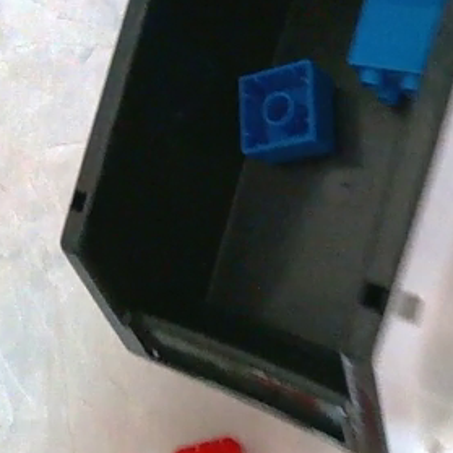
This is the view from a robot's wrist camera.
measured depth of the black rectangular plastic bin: 27.4 centimetres
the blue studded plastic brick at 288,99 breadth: 3.5 centimetres
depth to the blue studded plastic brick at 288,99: 24.4 centimetres
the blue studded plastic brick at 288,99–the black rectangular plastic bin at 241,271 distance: 7.6 centimetres
